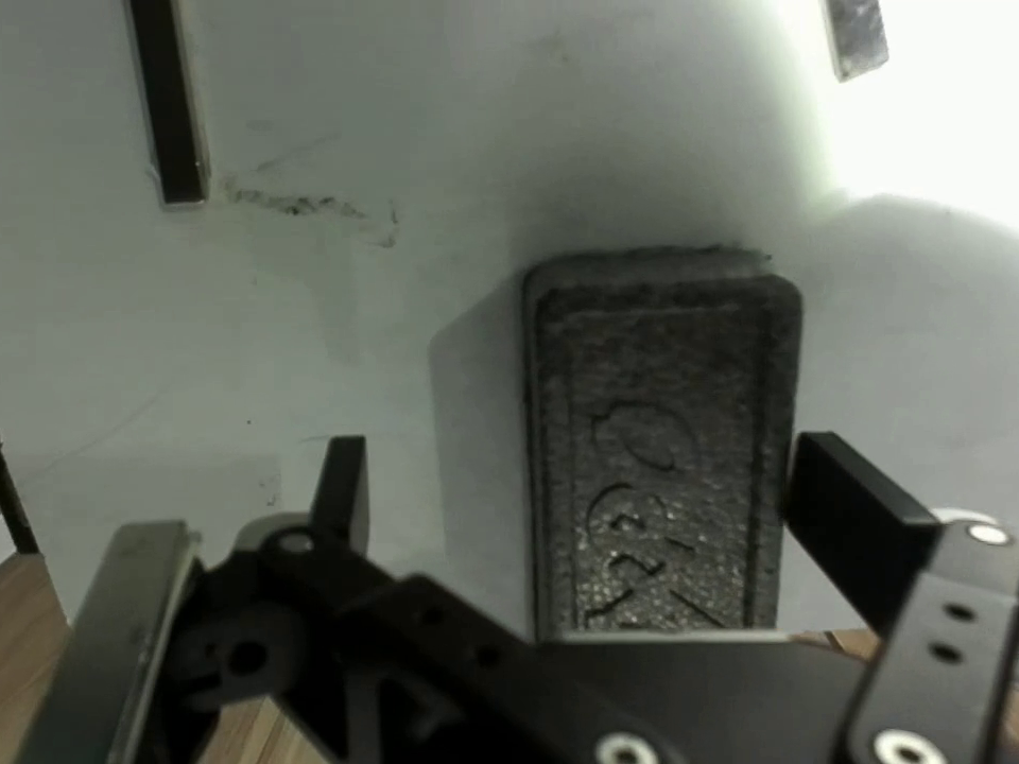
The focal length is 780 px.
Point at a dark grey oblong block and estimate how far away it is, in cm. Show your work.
Location: (662, 327)
Edge pixels: (529, 447), (790, 438)
Size in the image = √((790 − 529)² + (447 − 438)²) = 261 px
Actual size ≈ 5.2 cm
Depth = focal length × actual size ÷ size in the image = 780 × 5.2 ÷ 261 = 15.5 cm
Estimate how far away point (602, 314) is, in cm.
15.2
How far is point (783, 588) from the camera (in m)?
0.19
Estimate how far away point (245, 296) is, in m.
0.19
